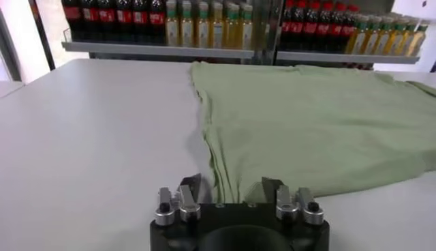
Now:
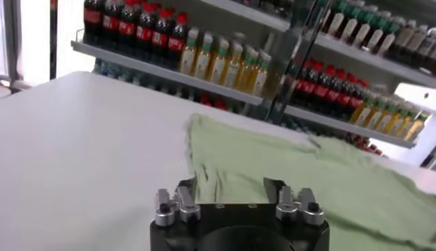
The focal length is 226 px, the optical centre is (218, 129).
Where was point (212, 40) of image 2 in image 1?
[190, 5]
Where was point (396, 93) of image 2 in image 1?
[393, 10]
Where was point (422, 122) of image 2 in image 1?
[422, 33]
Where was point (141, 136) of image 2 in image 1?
[141, 96]
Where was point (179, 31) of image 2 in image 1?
[157, 4]
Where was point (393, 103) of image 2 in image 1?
[388, 21]
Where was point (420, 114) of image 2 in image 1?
[420, 25]
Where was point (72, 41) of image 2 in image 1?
[63, 43]
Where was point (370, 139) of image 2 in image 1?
[374, 66]
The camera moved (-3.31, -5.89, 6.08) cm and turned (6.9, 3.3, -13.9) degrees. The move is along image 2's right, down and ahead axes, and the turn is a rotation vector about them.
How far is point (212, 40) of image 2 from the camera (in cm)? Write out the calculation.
Match in image 1: (190, 5)
Lens distortion: small
Without the rotation = (190, 5) rotated by (-6.9, -3.3, 13.9) degrees = (205, 33)
Disparity in x = 205 - 212 = -7 px, too small to triangulate
Depth ≈ 102.4 cm
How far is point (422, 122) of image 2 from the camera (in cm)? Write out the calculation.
Match in image 1: (422, 33)
Lens distortion: small
Without the rotation = (422, 33) rotated by (-6.9, -3.3, 13.9) degrees = (407, 113)
Disparity in x = 407 - 422 = -15 px
Pixels from centre = 407 - 218 = 189 px
Depth = (focal length × move right - pixels from centre × move ahead) / disparity = (226 × (-3.31) - 189 × 6.08) / (-15) = (-748.06 - 1149.12) / (-15) = -1897.18 / (-15) = 126.5 cm
